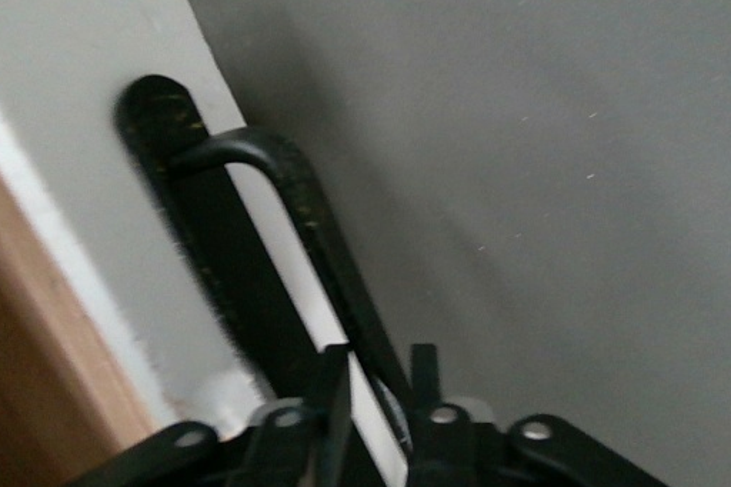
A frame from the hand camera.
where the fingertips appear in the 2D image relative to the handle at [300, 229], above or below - below
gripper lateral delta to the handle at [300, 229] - left by 2.2 cm
